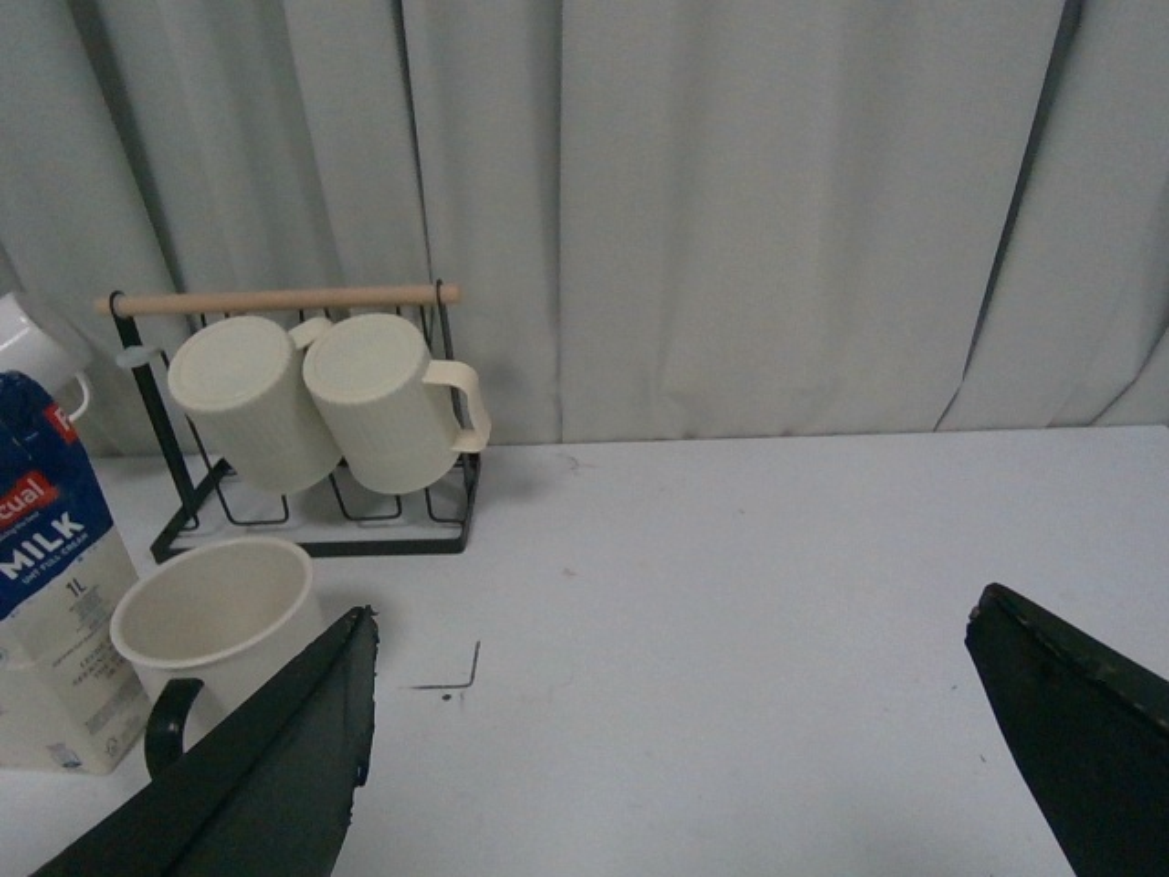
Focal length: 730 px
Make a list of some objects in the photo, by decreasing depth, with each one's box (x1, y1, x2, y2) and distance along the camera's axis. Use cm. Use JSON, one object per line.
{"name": "black metal dish rack", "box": [99, 281, 482, 563], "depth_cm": 55.3}
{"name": "white mug", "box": [0, 292, 91, 420], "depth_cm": 49.1}
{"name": "white mug", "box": [303, 312, 491, 493], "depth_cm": 42.9}
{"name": "white mug", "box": [168, 316, 342, 493], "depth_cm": 42.9}
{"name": "white mug", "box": [110, 537, 325, 744], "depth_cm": 41.4}
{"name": "blue white milk carton", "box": [0, 373, 150, 773], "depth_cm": 35.2}

